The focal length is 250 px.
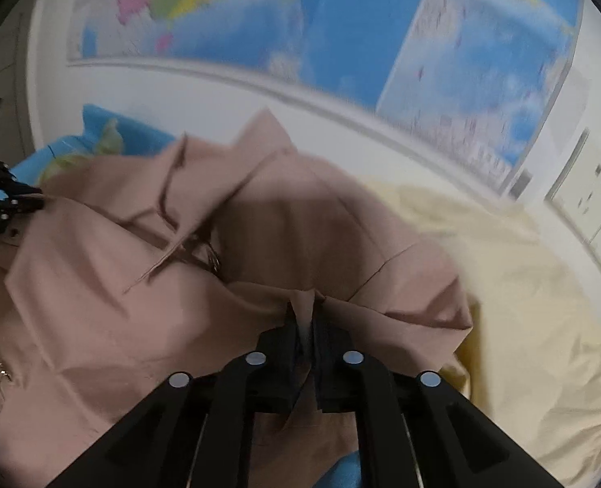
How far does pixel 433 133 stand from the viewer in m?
0.158

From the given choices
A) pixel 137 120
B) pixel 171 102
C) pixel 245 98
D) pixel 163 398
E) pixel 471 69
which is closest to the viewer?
pixel 163 398

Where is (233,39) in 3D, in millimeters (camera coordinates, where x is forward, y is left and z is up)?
(172, 64, 191)

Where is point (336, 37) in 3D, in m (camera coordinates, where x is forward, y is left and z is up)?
(0.144, -0.026, 0.159)

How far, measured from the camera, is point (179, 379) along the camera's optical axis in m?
0.065

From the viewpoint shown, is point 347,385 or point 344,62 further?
point 344,62

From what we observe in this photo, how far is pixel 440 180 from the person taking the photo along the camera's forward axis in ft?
0.577

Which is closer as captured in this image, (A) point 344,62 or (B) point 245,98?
(A) point 344,62

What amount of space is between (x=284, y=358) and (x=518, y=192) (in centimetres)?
20.9

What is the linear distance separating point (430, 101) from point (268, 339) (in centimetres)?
18.6

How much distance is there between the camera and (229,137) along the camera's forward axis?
0.240m

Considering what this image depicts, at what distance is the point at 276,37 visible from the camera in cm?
15.9

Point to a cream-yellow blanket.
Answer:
(526,311)

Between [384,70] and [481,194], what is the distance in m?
0.124

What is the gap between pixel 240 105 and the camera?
0.214 m

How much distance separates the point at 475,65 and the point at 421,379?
0.639ft

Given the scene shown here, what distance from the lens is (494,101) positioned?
0.390 ft

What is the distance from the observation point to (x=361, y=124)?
181 millimetres
